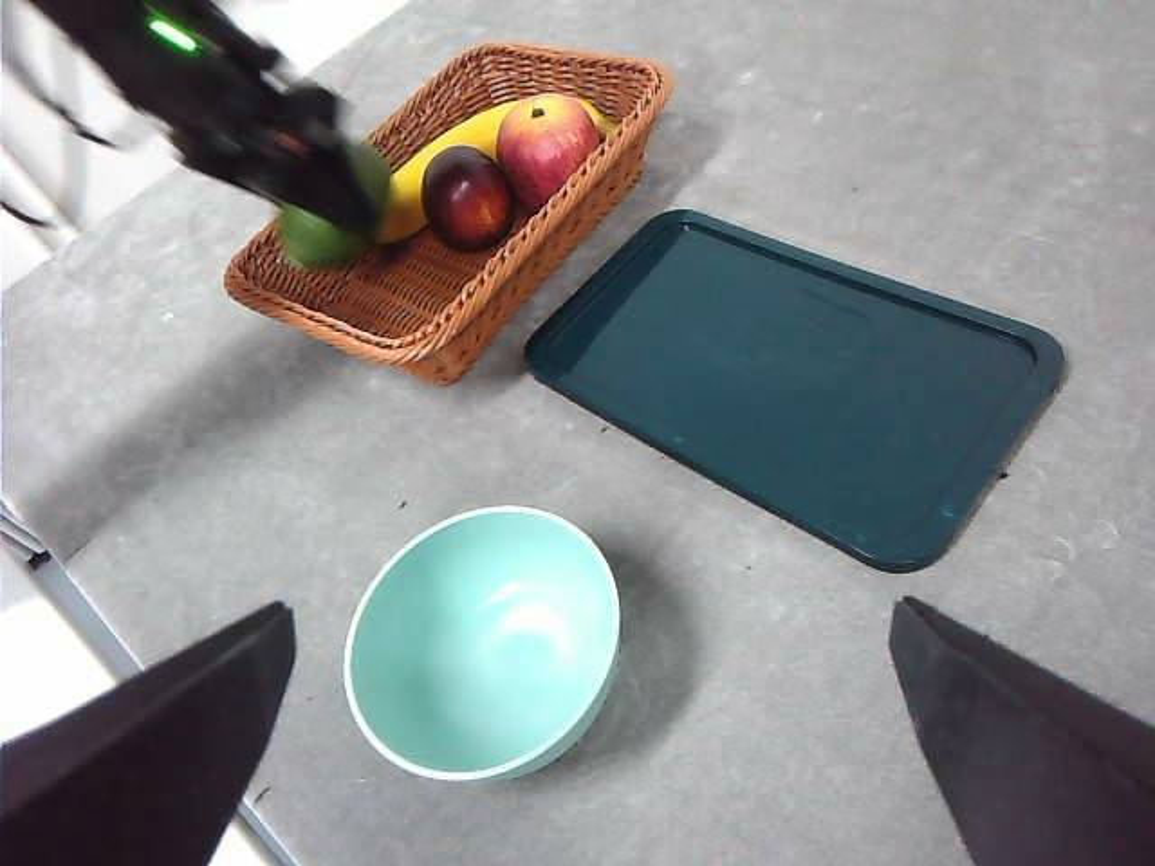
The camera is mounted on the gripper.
What is the distance between the camera and the dark red-purple fruit near (466, 197)?

about 52 cm

From the camera's point of view, is the dark teal tray or the avocado farther away?

the avocado

In the real world, how wide is the dark red-purple fruit near (466, 197)?

about 6 cm

is the red-orange fruit near (545, 147) over 4 cm wide

yes

